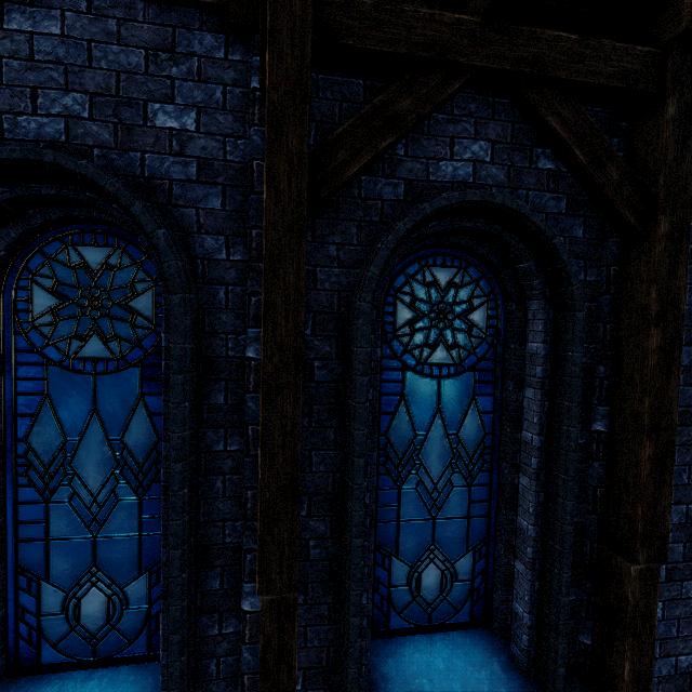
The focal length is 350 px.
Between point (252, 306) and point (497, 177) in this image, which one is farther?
point (497, 177)

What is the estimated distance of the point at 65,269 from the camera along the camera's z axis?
2.78m

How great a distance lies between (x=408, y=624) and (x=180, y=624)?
7.04 feet

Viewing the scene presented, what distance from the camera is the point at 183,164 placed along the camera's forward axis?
250 cm

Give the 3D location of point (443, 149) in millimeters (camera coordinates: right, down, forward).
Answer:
(787, -1579, 2783)

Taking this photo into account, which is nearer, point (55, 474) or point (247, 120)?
point (247, 120)

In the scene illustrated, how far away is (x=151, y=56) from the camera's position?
244 cm

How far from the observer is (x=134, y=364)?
289 centimetres

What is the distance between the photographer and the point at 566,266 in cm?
269

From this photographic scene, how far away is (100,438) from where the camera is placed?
9.43 ft

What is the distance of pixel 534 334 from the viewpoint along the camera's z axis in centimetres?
300

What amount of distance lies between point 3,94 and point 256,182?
1.73 m

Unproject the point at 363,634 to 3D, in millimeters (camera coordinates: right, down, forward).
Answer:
(145, 2336, 2805)

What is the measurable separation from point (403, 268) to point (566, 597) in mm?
3055

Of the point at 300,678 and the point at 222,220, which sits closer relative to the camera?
the point at 222,220

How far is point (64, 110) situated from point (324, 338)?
2.38 metres

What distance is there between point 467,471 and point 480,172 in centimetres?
271

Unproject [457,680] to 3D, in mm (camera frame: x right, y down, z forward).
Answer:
(969, 2898, 2996)

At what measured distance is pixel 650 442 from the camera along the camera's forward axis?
2691 mm

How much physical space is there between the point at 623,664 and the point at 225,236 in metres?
4.61

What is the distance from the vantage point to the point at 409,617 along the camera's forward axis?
11.0 ft
